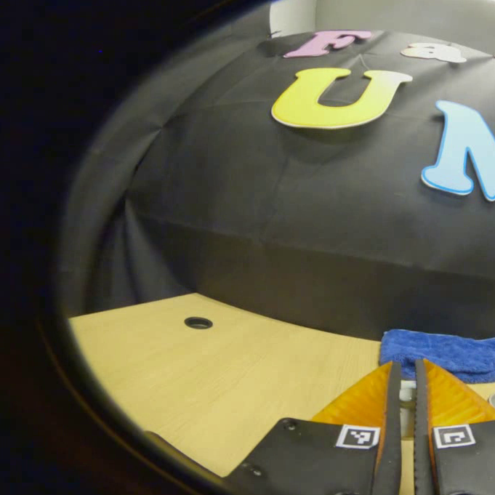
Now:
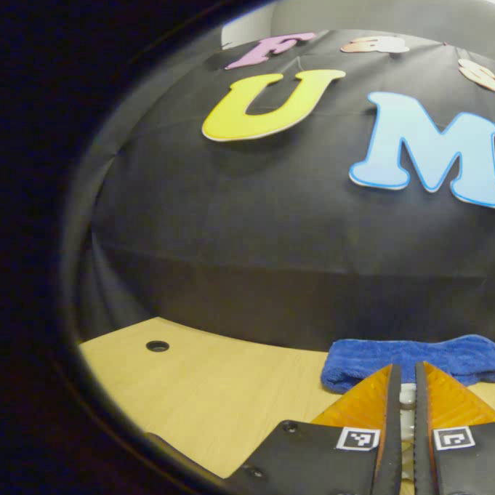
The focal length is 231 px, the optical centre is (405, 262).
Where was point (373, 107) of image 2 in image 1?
[441, 115]
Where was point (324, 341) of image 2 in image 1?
[376, 330]
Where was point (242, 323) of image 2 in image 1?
[293, 307]
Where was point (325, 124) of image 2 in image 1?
[395, 125]
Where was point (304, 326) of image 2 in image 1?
[358, 313]
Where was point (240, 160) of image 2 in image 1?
[310, 148]
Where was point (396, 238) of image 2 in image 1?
[457, 239]
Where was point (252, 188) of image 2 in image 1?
[322, 177]
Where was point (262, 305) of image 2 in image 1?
[319, 290]
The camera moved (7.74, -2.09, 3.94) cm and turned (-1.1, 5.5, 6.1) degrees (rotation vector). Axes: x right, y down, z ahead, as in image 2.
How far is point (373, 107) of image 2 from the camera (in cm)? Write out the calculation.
Match in image 1: (441, 115)
Lens distortion: too large to triangulate
Depth: about 46.2 cm
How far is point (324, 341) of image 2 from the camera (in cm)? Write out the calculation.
Match in image 1: (376, 330)
Lens distortion: too large to triangulate
Depth: about 44.2 cm
